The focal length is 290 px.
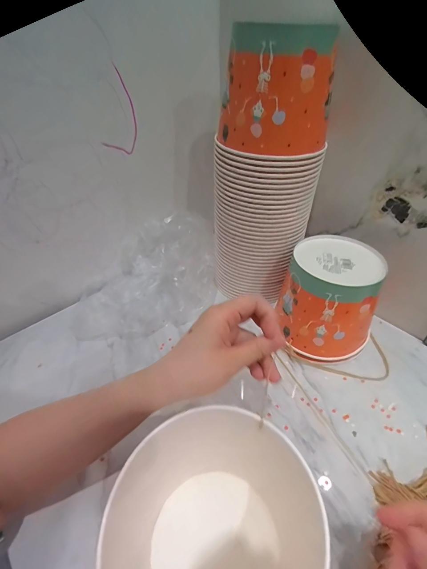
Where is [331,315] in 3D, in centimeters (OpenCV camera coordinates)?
(16.4, 4.3, 40.4)

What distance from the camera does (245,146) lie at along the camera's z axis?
0.387 meters

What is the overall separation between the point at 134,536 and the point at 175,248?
37.9cm

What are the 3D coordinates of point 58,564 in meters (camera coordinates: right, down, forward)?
(-0.159, 0.286, 0.298)

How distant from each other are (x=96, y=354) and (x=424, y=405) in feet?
1.646

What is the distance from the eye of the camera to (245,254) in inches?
20.14

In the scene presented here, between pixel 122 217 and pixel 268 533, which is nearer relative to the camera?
pixel 268 533

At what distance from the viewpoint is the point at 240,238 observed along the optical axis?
0.497 m

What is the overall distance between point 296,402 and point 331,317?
131 mm

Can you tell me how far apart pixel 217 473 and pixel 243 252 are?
0.327 m

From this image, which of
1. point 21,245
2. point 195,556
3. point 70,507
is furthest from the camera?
point 21,245

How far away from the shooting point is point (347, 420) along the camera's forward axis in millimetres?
396

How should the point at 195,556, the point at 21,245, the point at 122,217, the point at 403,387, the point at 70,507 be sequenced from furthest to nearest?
the point at 122,217
the point at 21,245
the point at 403,387
the point at 70,507
the point at 195,556

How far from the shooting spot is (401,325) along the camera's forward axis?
50.9 cm

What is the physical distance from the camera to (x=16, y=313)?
0.523 m

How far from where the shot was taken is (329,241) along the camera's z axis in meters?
0.460

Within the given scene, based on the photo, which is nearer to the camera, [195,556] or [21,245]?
[195,556]

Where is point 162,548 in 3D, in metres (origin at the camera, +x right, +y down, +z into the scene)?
(-0.053, 0.273, 0.301)

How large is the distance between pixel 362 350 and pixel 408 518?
1.005 ft

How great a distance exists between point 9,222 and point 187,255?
271mm

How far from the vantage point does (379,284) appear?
383 millimetres

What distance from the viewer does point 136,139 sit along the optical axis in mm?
492

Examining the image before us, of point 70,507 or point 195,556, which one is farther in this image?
point 70,507
